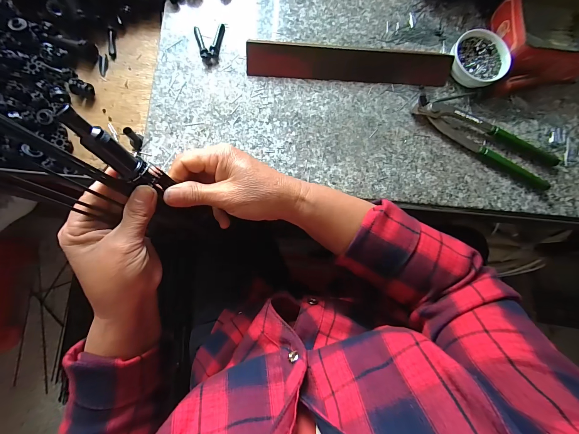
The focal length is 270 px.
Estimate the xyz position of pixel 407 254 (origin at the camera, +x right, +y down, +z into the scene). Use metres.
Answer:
(0.113, 0.036, 0.263)

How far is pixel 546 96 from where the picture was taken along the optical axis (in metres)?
0.382

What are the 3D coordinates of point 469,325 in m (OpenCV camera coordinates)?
(0.151, 0.091, 0.232)

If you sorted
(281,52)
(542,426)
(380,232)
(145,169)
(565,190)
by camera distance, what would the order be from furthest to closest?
(565,190)
(281,52)
(380,232)
(145,169)
(542,426)

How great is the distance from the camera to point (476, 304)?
0.241 metres

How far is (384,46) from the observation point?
0.367 metres

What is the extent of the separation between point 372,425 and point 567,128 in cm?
46.0

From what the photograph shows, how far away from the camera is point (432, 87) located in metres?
0.364

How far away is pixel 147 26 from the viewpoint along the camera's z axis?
1.187 ft

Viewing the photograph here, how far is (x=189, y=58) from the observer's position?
333 millimetres

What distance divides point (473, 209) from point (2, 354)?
149.2 centimetres

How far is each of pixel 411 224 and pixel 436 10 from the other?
33.4 centimetres

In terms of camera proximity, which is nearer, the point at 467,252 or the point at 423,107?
the point at 467,252

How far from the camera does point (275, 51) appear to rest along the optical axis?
327 mm

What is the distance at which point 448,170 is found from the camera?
349 millimetres

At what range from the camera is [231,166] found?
232 mm

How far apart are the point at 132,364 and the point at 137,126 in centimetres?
27.4

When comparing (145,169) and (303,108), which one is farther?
(303,108)

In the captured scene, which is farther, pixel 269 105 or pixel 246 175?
pixel 269 105

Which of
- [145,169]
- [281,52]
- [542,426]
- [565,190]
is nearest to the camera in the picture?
[542,426]

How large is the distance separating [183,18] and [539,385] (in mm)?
503

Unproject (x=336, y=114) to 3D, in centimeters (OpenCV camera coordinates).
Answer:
(5.9, -13.2, 34.3)

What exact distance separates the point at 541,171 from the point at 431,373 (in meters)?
0.338
